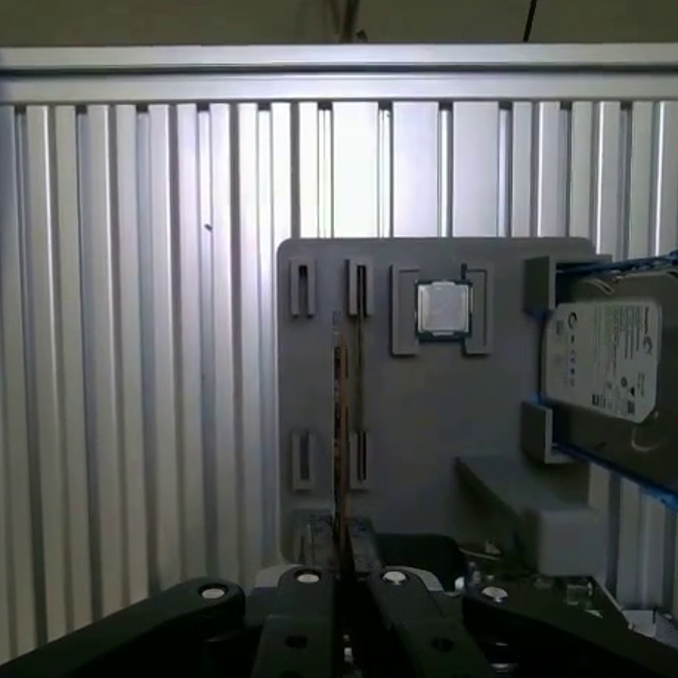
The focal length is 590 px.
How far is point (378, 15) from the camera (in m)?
0.480
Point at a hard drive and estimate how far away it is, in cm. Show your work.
Position in the image: (641, 377)
Opposite edges: (634, 478), (659, 261)
Apparent size = √((659 − 634)² + (478 − 261)²) = 218 px
True size ≈ 10.5 cm
Distance = focal length × true size ÷ apparent size = 590 × 10.5 ÷ 218 = 28.4 cm
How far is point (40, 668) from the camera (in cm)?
7.9
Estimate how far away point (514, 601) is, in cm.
10.2
